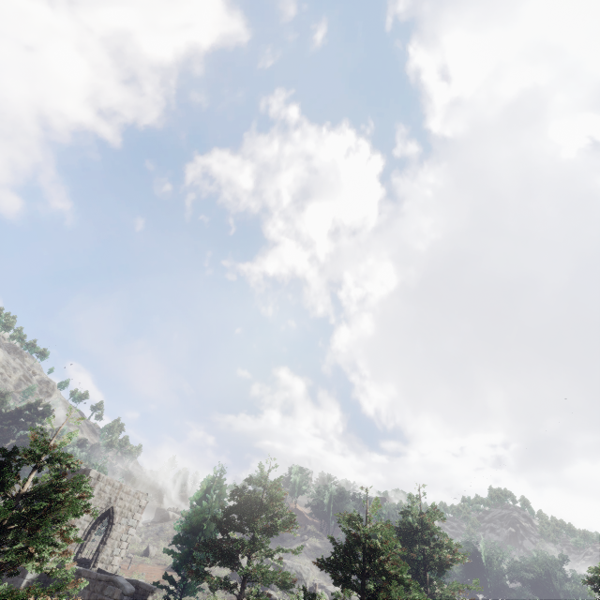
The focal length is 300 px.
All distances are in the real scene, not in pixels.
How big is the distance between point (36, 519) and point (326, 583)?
205 feet

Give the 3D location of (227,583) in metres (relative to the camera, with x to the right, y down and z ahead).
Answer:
(-3.84, 15.00, 15.87)

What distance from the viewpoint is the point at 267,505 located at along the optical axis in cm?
1783

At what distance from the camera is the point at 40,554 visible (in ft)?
26.7

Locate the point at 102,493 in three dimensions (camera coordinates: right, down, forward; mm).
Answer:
(-13300, 13047, 20219)

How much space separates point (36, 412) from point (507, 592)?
255 ft

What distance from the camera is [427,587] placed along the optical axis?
17812 millimetres

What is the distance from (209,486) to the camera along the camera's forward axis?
35.6 meters

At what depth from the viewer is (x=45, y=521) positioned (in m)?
8.60

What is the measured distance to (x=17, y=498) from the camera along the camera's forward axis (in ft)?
28.8

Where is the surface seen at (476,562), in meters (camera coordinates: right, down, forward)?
(29.56, 43.99, 50.19)

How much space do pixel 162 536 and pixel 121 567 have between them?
29270mm

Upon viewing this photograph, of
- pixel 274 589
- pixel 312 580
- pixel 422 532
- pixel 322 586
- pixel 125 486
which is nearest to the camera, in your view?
pixel 422 532

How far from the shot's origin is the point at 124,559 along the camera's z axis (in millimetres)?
44969

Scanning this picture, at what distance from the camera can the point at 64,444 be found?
10250mm

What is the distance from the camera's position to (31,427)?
9.37 meters

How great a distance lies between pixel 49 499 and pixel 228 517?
1296cm

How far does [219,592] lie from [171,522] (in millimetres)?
56270

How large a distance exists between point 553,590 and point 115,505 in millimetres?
67634

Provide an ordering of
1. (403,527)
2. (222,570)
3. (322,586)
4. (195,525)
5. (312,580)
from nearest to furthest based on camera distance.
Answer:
(403,527) < (195,525) < (222,570) < (322,586) < (312,580)

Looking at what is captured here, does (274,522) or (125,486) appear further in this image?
(125,486)

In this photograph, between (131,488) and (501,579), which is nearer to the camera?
(131,488)

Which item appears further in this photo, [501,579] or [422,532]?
[501,579]
